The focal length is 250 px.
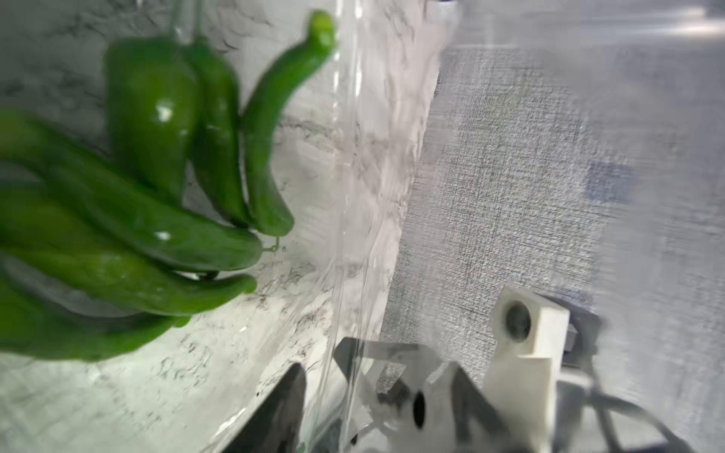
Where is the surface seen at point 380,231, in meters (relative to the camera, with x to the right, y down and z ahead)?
(0.017, 0.003, 0.400)

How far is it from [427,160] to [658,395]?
56.0 centimetres

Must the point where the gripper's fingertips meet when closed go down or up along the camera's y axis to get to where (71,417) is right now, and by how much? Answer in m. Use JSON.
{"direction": "down", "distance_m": 0.021}

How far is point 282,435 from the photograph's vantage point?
7.3 centimetres

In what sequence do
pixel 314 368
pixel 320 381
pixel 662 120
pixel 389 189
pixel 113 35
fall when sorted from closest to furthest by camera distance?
pixel 113 35 → pixel 314 368 → pixel 320 381 → pixel 389 189 → pixel 662 120

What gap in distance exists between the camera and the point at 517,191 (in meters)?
0.515

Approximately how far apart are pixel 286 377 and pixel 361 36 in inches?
10.11

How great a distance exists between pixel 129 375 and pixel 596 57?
733 mm

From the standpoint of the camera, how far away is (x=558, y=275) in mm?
482

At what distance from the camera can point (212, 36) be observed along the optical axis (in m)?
0.119

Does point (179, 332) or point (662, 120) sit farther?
point (662, 120)

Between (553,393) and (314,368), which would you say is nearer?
(553,393)

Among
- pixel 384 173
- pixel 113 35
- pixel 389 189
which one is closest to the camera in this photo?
pixel 113 35

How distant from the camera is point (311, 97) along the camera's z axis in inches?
7.48

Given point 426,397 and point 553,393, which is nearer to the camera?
point 426,397

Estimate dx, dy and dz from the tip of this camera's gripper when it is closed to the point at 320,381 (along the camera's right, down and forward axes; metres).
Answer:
(-0.062, 0.128, 0.224)

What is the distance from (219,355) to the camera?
166 mm

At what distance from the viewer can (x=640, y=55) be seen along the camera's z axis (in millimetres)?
440

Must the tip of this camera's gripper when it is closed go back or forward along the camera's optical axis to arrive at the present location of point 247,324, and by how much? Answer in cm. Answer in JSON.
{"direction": "forward", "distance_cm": 8.7}

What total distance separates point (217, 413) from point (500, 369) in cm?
18.7

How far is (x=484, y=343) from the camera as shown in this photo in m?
0.525

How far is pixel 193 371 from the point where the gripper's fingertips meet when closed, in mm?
122

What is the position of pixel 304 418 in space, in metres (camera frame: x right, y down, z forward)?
(-0.077, 0.212, 0.304)

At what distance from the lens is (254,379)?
8.00 inches

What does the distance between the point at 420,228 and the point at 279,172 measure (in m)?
0.445

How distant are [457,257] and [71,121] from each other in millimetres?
557

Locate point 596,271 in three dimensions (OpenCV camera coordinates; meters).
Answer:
(0.413, 0.071, 0.460)
